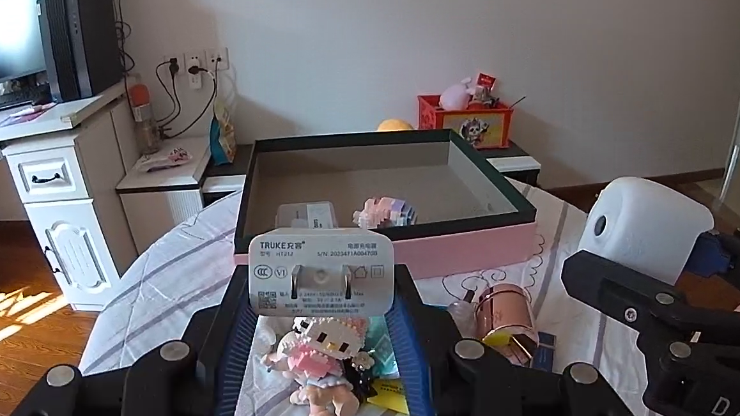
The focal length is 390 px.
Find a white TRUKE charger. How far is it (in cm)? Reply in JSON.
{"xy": [323, 277], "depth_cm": 10.5}
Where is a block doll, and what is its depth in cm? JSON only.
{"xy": [323, 354], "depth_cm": 21.2}
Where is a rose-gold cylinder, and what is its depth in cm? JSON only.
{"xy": [506, 309], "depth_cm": 24.9}
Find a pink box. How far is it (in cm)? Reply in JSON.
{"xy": [454, 248], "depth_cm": 33.5}
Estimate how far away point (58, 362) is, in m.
1.00
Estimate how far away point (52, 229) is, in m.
1.07
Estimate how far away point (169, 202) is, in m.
1.22
